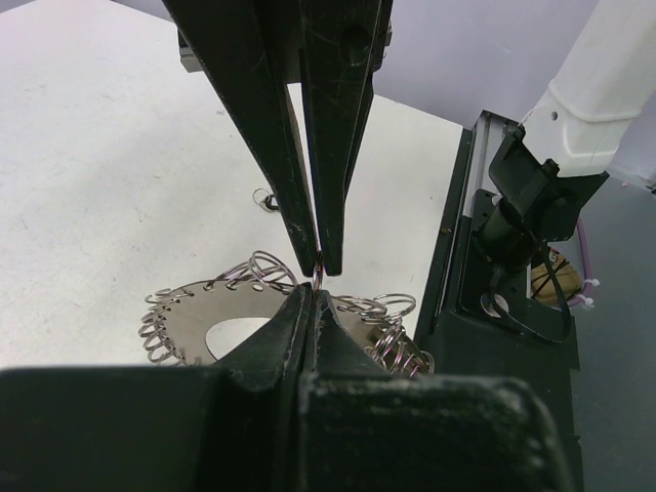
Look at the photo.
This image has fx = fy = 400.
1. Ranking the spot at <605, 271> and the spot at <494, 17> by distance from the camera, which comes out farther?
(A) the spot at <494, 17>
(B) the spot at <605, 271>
(A) the spot at <494, 17>
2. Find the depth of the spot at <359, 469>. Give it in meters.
0.029 metres
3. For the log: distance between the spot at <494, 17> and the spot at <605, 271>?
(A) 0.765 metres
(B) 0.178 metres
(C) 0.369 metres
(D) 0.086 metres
(C) 0.369 metres
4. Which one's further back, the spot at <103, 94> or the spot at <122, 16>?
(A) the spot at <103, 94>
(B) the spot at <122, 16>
(B) the spot at <122, 16>
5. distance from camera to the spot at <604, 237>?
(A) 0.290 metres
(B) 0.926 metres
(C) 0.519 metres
(C) 0.519 metres
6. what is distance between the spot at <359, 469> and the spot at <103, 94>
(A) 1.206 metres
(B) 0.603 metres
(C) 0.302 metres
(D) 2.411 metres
(B) 0.603 metres
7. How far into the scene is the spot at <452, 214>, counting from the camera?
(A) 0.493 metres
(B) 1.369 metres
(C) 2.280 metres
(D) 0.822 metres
(A) 0.493 metres
